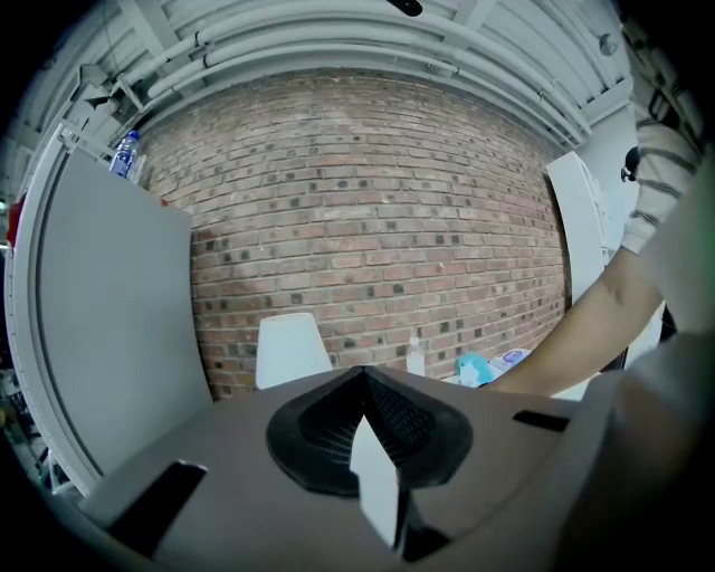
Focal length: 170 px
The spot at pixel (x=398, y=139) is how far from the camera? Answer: about 61.9 cm
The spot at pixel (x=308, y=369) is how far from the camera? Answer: about 37.9 cm
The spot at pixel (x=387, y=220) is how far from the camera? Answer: about 60.5 cm
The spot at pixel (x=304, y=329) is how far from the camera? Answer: about 42.3 cm
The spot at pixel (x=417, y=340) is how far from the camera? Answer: about 55.7 cm
